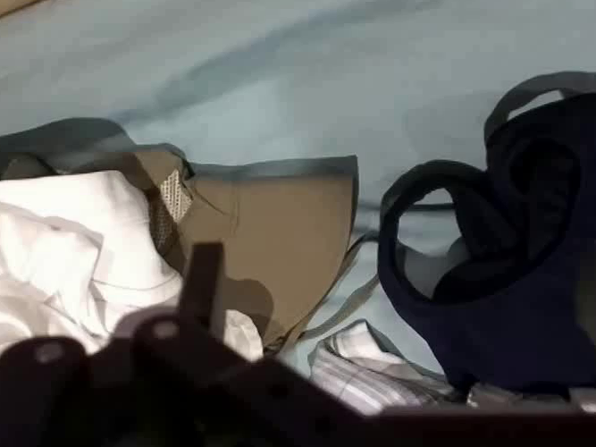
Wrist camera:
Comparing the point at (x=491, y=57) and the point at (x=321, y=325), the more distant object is the point at (x=321, y=325).
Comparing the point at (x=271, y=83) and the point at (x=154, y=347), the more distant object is the point at (x=271, y=83).
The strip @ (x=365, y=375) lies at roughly 0.470 m from the camera.
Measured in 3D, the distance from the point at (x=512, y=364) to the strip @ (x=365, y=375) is 0.103 m.
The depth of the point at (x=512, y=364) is 0.418 m.
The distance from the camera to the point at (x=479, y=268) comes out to 0.428 m.
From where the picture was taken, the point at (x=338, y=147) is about 0.433 m away.
